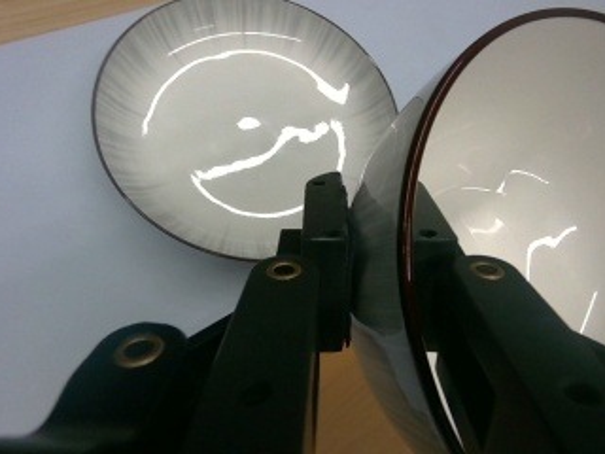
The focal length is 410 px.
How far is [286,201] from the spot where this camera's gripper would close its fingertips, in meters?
0.16

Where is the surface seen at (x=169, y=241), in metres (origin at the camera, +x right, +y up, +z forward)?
(-0.077, -0.008, 0.245)

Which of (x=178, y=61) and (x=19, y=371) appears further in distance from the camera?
(x=178, y=61)

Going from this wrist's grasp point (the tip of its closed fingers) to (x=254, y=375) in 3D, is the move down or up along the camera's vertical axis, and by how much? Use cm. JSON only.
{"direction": "down", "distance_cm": 2.3}

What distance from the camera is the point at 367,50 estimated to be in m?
0.32

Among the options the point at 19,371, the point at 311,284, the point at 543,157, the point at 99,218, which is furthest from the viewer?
the point at 99,218

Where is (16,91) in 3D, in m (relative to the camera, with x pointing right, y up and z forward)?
(-0.169, 0.080, 0.255)

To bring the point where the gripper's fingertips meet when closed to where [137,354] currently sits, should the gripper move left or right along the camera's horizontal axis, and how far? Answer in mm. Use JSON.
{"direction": "left", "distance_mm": 36}

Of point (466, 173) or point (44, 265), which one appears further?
point (44, 265)

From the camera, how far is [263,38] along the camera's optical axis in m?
0.28

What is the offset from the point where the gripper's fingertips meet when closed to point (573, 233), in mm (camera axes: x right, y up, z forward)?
(70, -7, 11)

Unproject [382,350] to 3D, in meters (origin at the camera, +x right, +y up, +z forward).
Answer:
(0.016, -0.025, 0.081)

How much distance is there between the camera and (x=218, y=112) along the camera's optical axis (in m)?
0.27

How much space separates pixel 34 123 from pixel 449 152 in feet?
0.80

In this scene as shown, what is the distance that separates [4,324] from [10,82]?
0.14m

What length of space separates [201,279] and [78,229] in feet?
0.24

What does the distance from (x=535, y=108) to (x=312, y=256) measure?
0.07 meters

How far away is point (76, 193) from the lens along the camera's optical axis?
0.799 ft

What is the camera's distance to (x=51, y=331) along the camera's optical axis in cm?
21.8

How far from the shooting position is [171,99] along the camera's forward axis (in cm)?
26.5

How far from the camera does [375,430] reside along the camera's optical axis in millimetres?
233

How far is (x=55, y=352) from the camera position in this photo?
216mm

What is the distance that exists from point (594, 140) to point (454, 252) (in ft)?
0.21

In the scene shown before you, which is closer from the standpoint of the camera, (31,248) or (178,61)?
(31,248)

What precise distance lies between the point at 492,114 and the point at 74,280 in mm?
220

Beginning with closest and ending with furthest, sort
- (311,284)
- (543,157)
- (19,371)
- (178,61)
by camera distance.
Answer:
(311,284) < (543,157) < (19,371) < (178,61)

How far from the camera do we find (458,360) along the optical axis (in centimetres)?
6.6
